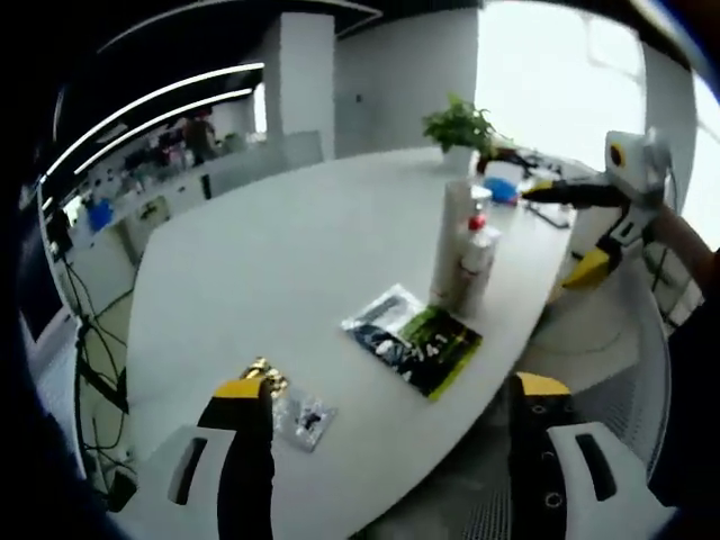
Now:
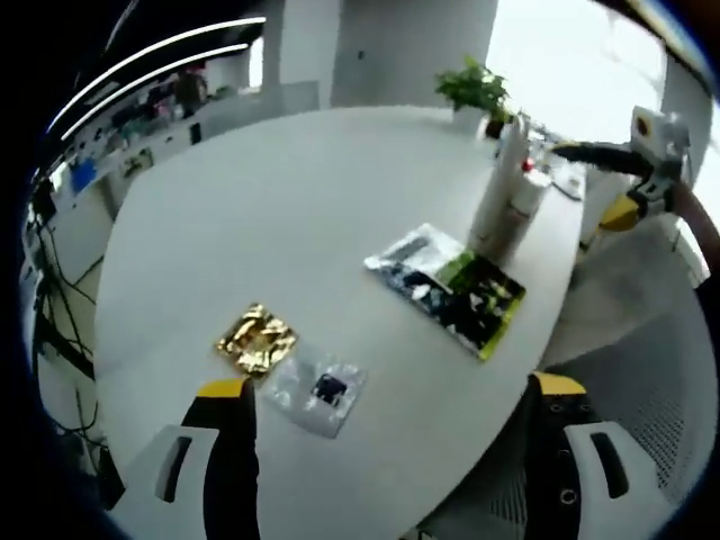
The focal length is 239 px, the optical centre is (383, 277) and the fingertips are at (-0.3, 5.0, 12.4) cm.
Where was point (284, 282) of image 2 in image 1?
[280, 341]
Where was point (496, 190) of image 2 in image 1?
[445, 253]
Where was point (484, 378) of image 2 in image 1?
[433, 415]
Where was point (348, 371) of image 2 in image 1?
[322, 407]
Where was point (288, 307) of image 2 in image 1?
[283, 358]
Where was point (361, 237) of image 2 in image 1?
[342, 301]
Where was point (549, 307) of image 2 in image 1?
[509, 349]
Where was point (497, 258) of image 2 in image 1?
[457, 311]
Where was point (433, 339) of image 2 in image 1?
[392, 385]
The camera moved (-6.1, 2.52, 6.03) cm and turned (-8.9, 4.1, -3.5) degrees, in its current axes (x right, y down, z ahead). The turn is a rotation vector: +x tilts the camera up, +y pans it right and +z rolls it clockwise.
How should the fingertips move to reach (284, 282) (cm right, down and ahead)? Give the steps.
Same point in image 1: (280, 341)
Lens distortion: too large to triangulate
Depth ≈ 23.1 cm
Right of the camera ≈ -10.2 cm
Down from the camera ≈ 0.6 cm
Offset = (right, down, depth) - fingertips = (-10.2, 0.6, 23.1) - (-0.3, 5.0, 12.4) = (-9.9, -4.4, 10.7) cm
Between the fingers? no
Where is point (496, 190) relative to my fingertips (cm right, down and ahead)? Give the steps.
Same point in image 1: (445, 253)
Lens distortion: too large to triangulate
Depth ≈ 21.6 cm
Right of the camera ≈ 11.8 cm
Down from the camera ≈ -9.0 cm
Offset = (right, down, depth) - fingertips = (11.8, -9.0, 21.6) - (-0.3, 5.0, 12.4) = (12.1, -14.0, 9.2) cm
Between the fingers? no
